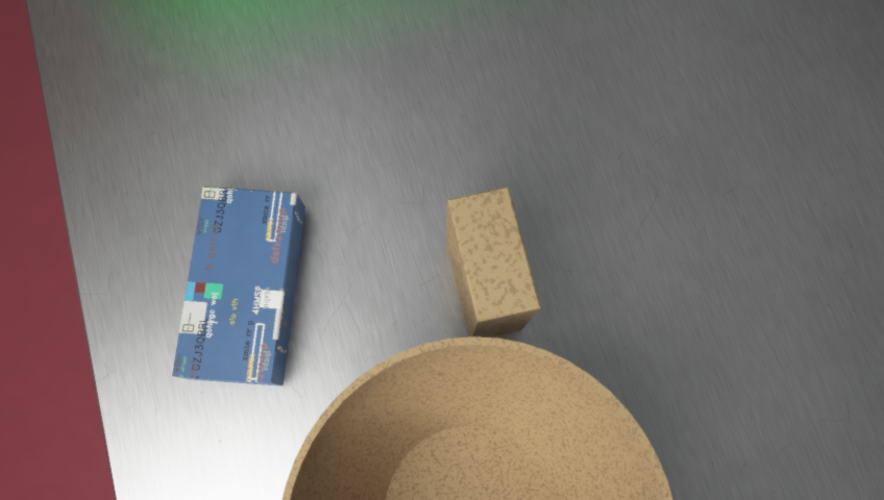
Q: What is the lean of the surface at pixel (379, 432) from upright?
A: 26°
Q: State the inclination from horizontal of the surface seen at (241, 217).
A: 0°
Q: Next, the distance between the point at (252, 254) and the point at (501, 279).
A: 13.7 cm
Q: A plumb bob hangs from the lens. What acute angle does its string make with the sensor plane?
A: 76°
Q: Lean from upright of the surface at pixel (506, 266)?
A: 90°
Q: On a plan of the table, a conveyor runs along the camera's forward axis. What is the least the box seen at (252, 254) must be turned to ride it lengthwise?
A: 3°
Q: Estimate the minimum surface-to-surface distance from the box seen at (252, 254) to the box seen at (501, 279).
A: 8.1 cm
